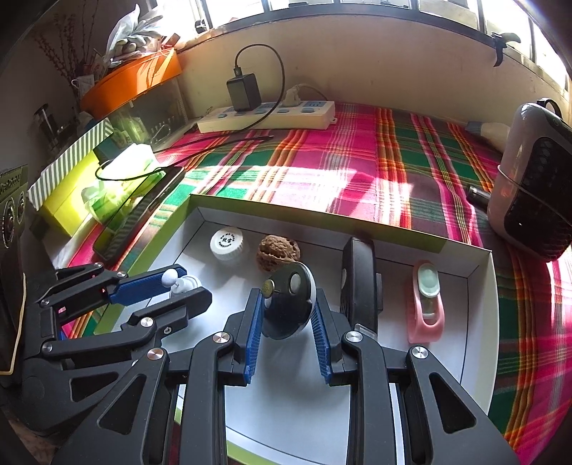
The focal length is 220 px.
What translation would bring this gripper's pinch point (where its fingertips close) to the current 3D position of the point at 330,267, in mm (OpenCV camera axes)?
(32, -17, 23)

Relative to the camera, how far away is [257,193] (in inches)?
8.59

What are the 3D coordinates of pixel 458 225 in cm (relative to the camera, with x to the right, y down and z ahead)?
(16.0, -1.3, 15.6)

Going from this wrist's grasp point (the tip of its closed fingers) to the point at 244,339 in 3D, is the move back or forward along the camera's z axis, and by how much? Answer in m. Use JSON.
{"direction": "back", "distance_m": 0.051}

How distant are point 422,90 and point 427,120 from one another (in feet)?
0.195

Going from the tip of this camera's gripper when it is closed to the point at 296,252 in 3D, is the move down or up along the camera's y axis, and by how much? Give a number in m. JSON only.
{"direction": "up", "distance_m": 0.028}

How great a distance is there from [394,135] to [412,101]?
14.1 centimetres

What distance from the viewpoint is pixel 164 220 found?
0.735 ft

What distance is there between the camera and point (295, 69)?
0.339 m

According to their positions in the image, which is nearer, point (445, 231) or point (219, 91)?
point (445, 231)

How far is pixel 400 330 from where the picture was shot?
115mm

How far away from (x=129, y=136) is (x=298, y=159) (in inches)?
15.82

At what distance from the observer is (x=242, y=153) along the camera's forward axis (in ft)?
0.939

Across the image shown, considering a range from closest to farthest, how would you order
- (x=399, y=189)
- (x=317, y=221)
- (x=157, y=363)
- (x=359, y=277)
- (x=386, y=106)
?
(x=157, y=363) → (x=359, y=277) → (x=317, y=221) → (x=399, y=189) → (x=386, y=106)

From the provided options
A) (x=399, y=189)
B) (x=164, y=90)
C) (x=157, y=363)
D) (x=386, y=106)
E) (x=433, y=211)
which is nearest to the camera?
(x=157, y=363)

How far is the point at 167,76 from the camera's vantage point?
1.085ft

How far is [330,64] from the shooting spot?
31.1 centimetres

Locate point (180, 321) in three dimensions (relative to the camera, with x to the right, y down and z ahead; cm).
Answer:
(-5.5, 4.3, 10.1)

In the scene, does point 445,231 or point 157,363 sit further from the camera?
point 445,231

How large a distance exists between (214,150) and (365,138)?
0.227 meters

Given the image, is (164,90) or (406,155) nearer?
(406,155)

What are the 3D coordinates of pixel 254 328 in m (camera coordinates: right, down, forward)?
(-0.013, 0.038, 0.088)

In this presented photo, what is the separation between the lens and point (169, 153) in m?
0.353

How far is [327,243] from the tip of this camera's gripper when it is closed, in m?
0.053

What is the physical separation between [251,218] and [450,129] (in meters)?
0.387

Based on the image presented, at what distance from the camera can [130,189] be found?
0.264m

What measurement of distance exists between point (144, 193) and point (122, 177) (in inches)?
1.84
